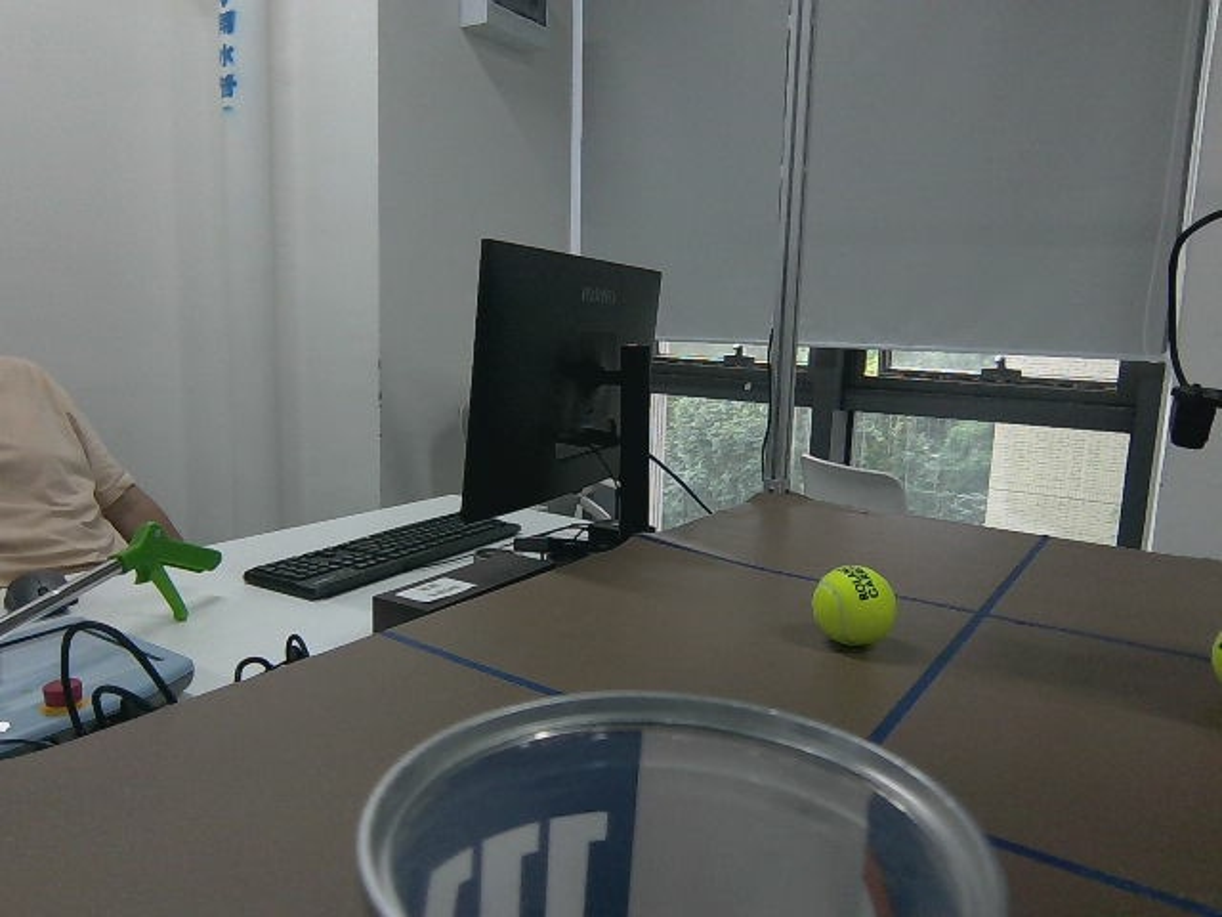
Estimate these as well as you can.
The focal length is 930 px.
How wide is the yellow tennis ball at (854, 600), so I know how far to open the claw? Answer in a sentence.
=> To fit around the yellow tennis ball at (854, 600), the fingers should spread 2.8 in.
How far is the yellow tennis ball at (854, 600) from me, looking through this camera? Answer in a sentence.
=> From where the picture was taken, the yellow tennis ball at (854, 600) is about 30.5 in away.
